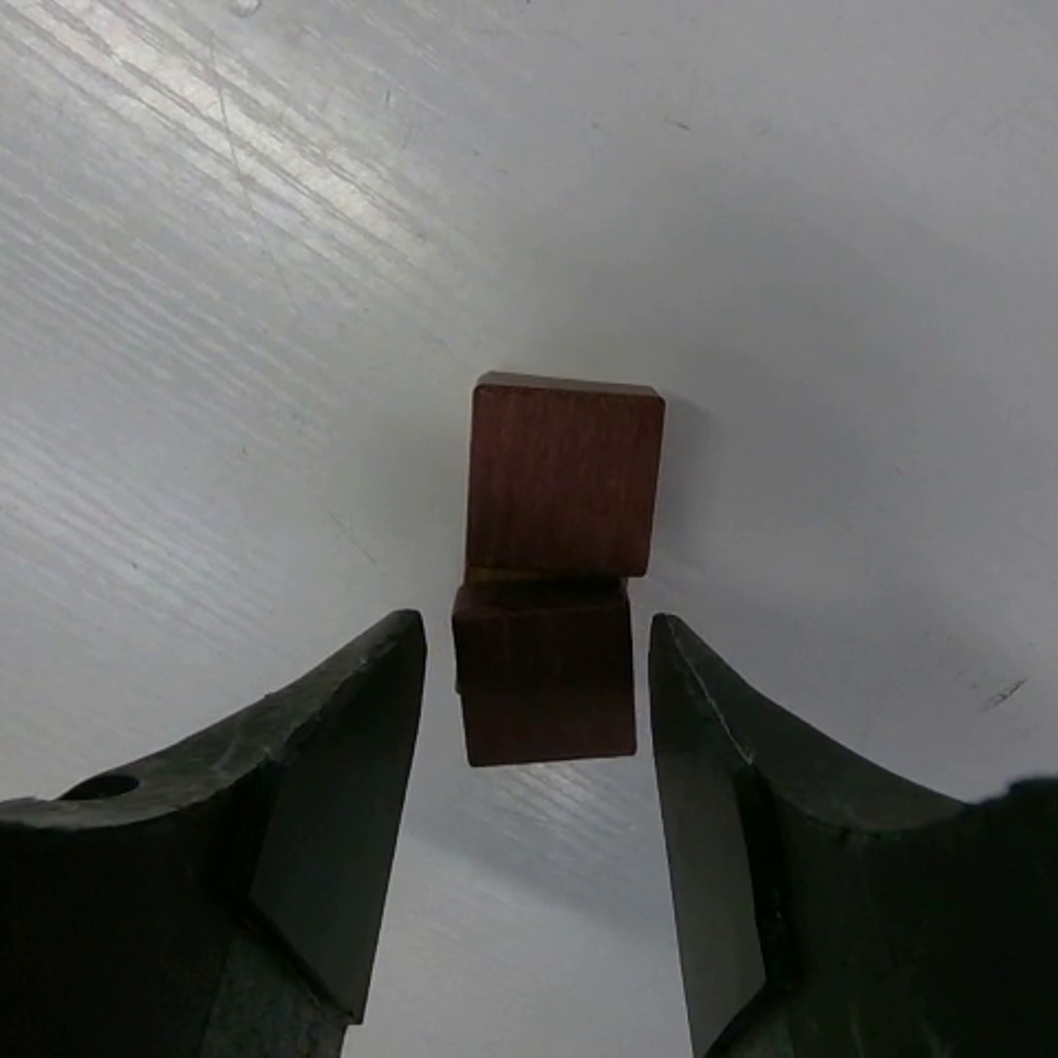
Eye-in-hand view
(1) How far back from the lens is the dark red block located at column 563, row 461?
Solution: 13.6 centimeters
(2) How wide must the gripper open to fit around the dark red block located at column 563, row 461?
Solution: 2.9 centimeters
